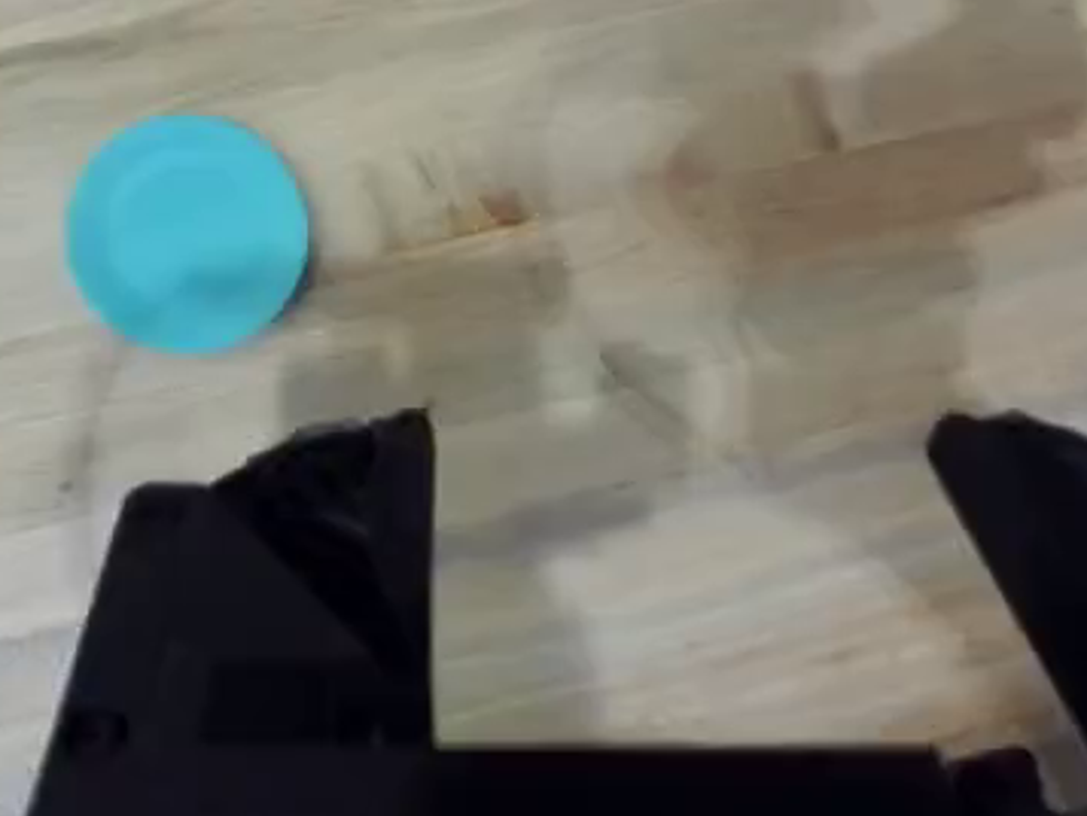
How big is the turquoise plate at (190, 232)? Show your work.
Real size: about 11.7 cm
Edges: (65, 234), (309, 234)
Size in the image = 309 - 65 = 244 px
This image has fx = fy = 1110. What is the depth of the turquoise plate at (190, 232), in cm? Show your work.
Distance = focal length * real size / size in the image = 1110 * 11.7 / 244 = 53.2 cm
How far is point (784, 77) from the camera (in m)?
0.562
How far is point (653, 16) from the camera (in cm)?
55.8
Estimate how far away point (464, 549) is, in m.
0.552
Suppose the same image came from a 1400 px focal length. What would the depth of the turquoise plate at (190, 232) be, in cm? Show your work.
Distance = focal length * real size / size in the image = 1400 * 11.7 / 244 = 67.1 cm
